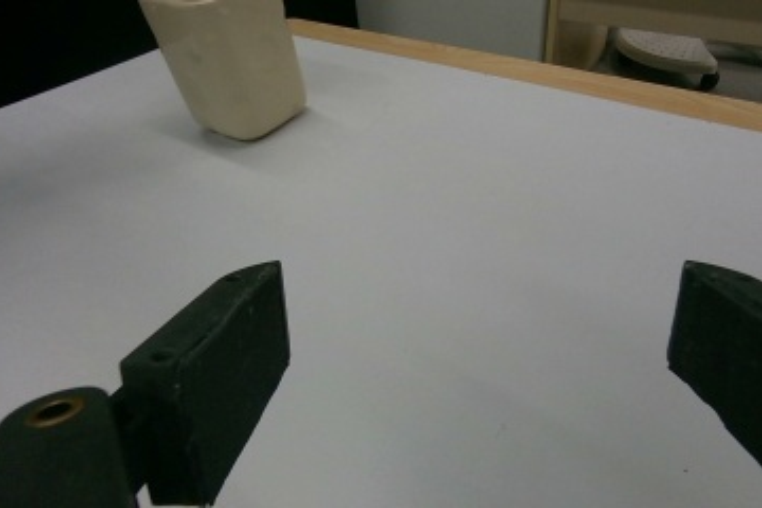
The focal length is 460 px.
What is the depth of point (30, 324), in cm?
25.1
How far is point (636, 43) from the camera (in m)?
1.673
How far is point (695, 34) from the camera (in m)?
1.205
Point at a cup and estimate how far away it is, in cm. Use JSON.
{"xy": [227, 64], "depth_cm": 33.0}
